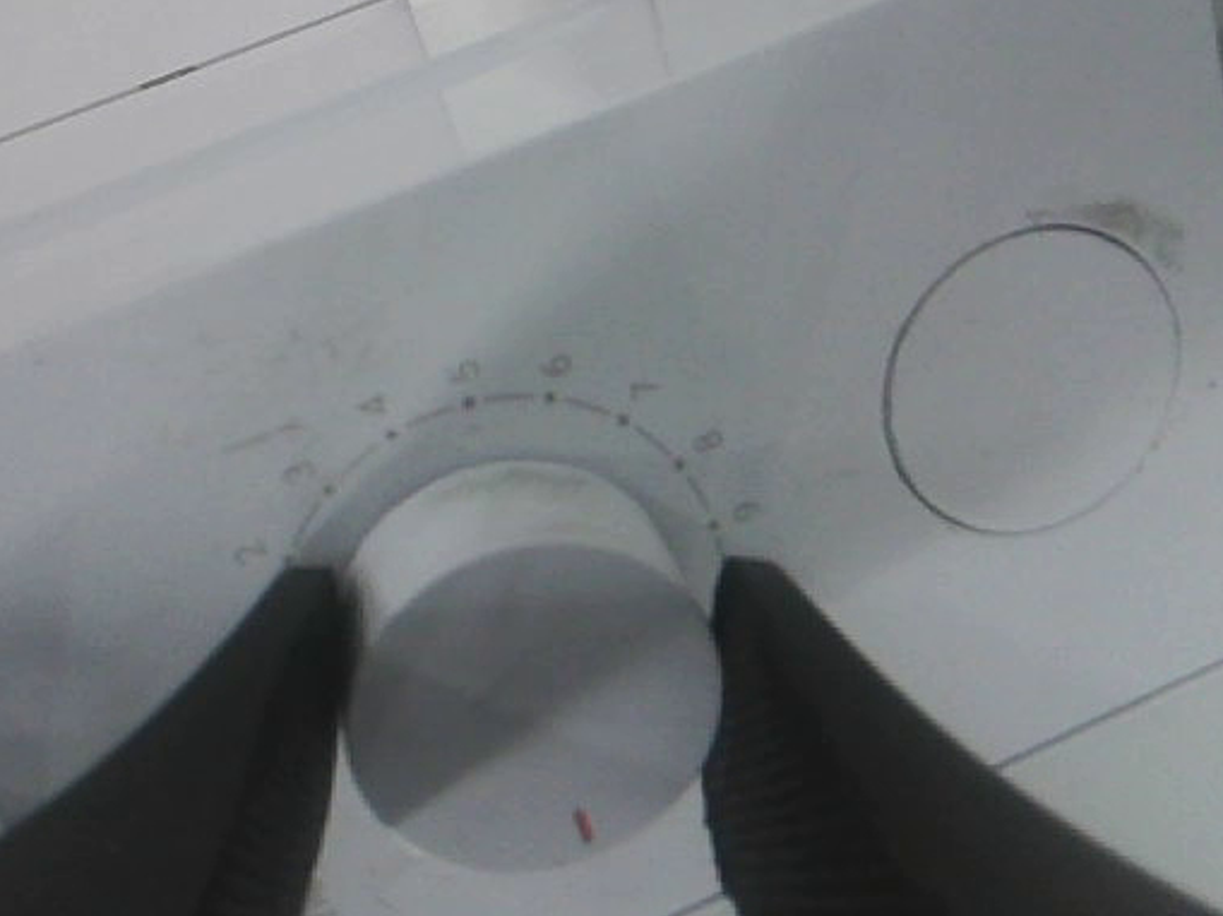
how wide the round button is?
I'd say 3.5 cm.

